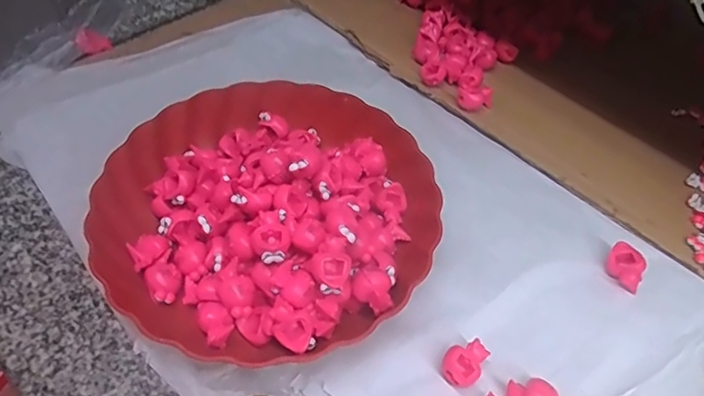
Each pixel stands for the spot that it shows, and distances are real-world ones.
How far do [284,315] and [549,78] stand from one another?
0.370 m

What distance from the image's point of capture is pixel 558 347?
0.373 metres

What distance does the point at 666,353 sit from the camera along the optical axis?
37.0 cm

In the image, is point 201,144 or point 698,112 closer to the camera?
point 201,144

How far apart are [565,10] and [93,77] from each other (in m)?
0.503

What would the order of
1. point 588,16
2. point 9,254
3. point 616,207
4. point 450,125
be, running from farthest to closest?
point 588,16 > point 450,125 > point 616,207 > point 9,254

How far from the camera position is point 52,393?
342 mm

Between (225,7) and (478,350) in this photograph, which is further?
(225,7)

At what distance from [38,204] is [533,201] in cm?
40.5

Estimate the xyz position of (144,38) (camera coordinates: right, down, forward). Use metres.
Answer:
(-0.225, -0.173, 0.575)

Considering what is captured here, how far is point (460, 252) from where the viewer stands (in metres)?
0.405

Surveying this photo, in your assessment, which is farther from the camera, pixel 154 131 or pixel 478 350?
pixel 154 131

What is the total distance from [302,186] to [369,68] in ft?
0.685

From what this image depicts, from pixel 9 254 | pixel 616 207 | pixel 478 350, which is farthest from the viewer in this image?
pixel 616 207

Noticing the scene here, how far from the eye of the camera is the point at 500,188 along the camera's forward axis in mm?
447

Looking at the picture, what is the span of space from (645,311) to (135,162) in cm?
39.9

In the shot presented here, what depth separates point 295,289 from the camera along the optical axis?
336 millimetres

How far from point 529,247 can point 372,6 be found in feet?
1.100

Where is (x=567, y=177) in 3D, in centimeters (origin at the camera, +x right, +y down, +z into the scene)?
(19.0, -1.8, 46.6)

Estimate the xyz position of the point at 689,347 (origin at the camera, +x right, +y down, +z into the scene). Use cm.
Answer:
(23.7, 10.5, 37.3)

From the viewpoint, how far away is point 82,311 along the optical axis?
377 mm

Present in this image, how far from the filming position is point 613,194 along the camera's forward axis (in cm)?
46.0

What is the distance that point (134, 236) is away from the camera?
39.0 centimetres
